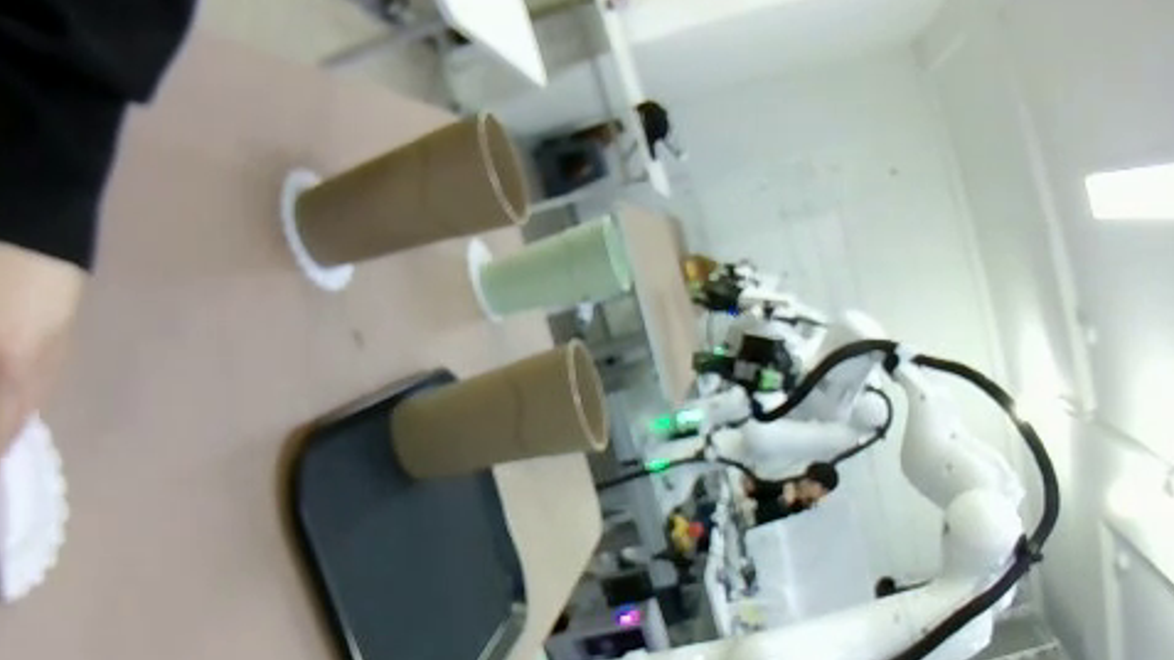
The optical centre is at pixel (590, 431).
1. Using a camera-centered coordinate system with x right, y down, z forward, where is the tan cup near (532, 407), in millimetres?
-42, -20, 663
